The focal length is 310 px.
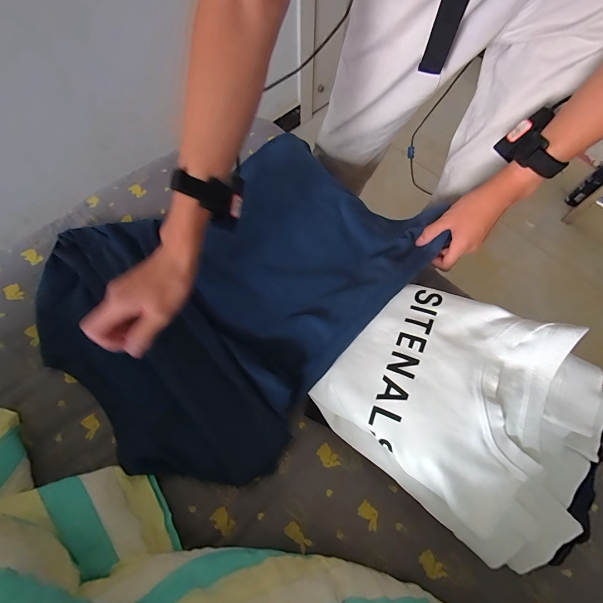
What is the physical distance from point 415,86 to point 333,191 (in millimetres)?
205

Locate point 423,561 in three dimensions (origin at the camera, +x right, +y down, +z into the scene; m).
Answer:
(0.161, 0.342, 0.412)

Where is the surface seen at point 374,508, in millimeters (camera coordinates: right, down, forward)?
(100, 284, 432)

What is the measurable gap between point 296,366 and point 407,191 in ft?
3.853

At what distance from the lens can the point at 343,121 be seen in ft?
1.946

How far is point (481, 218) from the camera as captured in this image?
463 millimetres

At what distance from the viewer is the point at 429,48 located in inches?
17.51

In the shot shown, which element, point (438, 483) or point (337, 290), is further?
point (337, 290)

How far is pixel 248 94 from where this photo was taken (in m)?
0.336

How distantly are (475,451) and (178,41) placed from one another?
0.897 m

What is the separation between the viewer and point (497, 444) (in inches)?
14.88

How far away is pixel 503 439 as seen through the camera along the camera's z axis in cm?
38.1

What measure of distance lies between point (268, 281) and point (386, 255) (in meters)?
0.206

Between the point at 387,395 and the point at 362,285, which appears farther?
the point at 362,285

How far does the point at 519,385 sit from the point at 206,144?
1.547 feet

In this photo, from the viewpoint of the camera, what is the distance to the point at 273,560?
1.172 ft

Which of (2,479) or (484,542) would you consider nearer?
(484,542)

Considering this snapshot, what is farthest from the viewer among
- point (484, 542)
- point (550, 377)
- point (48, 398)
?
point (48, 398)

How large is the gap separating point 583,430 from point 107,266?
29.20 inches

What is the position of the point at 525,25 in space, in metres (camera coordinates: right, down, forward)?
(0.301, -0.371, 0.421)

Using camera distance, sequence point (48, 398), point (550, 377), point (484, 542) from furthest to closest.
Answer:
point (48, 398), point (550, 377), point (484, 542)

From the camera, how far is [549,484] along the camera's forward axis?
38.5 centimetres

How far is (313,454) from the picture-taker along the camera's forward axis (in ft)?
1.503
